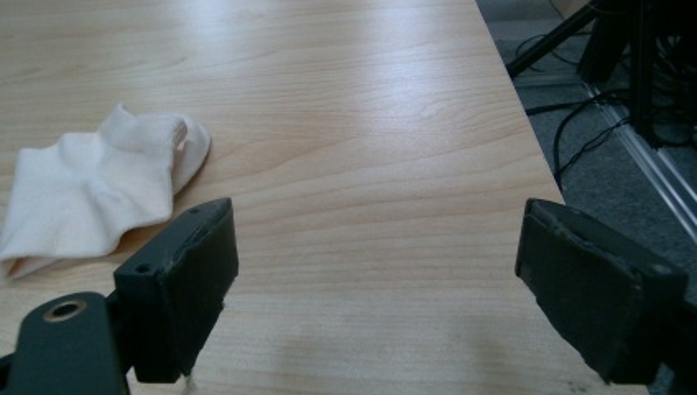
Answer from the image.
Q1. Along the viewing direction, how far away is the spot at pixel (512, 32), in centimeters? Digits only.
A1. 138.8

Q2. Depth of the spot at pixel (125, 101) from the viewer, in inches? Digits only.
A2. 9.0

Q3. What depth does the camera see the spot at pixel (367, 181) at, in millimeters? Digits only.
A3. 164

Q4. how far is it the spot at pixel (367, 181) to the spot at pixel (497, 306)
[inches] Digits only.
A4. 2.9

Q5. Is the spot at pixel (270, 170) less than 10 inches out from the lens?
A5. yes

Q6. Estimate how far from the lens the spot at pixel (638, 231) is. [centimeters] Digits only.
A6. 86.3

